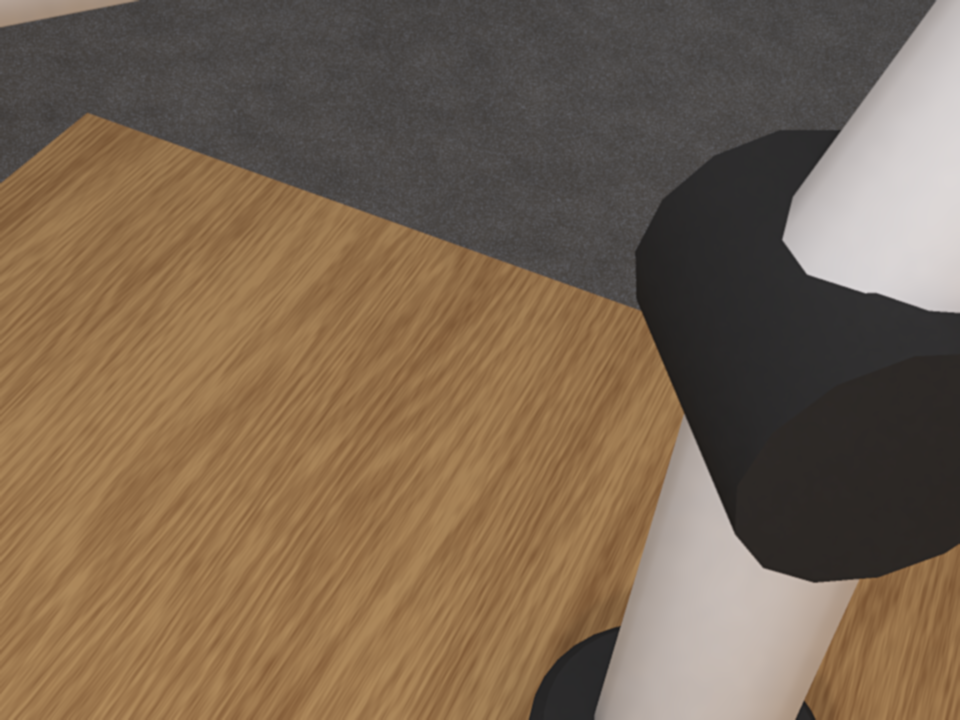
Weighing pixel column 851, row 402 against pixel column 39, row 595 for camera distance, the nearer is pixel column 851, row 402.
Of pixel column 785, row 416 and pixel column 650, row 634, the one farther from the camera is pixel column 650, row 634.
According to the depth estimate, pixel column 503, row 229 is 173 cm from the camera.
